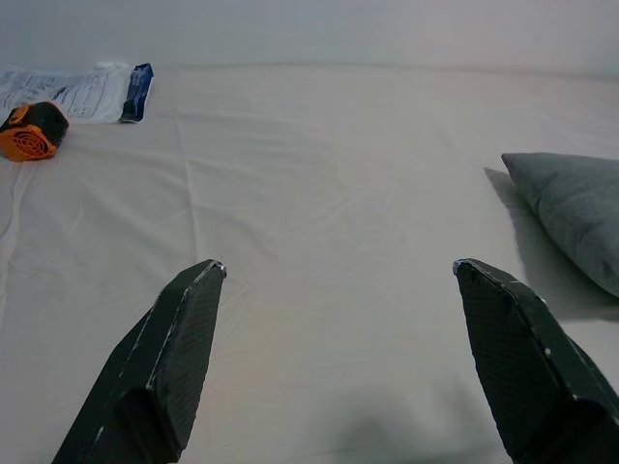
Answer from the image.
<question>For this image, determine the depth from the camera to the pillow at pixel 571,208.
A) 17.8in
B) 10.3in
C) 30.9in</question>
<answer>A</answer>
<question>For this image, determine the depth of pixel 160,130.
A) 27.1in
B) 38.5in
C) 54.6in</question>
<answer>A</answer>
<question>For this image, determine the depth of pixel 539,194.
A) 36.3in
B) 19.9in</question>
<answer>B</answer>
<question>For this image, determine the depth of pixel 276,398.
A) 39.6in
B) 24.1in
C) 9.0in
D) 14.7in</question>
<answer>D</answer>
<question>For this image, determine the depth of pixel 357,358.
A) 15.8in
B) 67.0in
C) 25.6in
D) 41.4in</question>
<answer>A</answer>
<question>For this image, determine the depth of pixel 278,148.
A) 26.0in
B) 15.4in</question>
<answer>A</answer>
